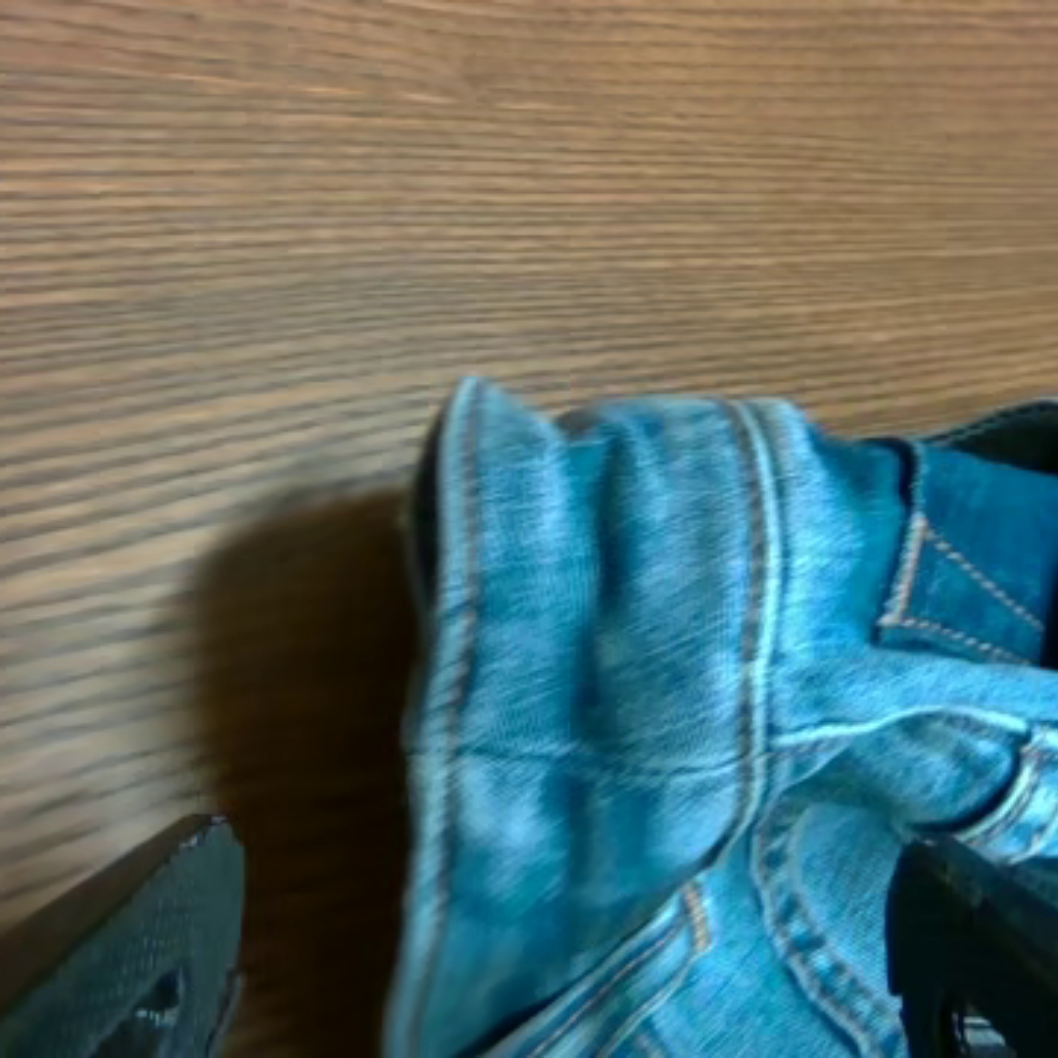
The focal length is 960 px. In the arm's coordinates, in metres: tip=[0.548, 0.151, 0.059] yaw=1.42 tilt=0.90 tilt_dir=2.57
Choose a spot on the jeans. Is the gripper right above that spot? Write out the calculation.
Jeans: at (1012, 633)
Going straight down, the gripper lands at: (443, 867)
Error right in the picture ~ 0.086 m
Error up in the picture ~ 0.036 m
Picture right, in the arm's axes = (cos(yaw), sin(yaw)) = (cos(1.42), sin(1.42)) = (0.150, 0.989)
Picture up, in the arm's axes = (-sin(yaw), cos(yaw)) = (-0.989, 0.150)
Move = error right * picture right + error up * picture up = 0.086 * (0.150, 0.989) + 0.036 * (-0.989, 0.150) = (-0.023, 0.090) m
Goal = tip + move = (0.548, 0.151) + (-0.023, 0.090) = (0.525, 0.241) m
Distance to move = sqrt((-0.023)**2 + 0.090**2) = 0.093 m
Lined up (within 0.02 m)? 0.093 >= 0.02, so no
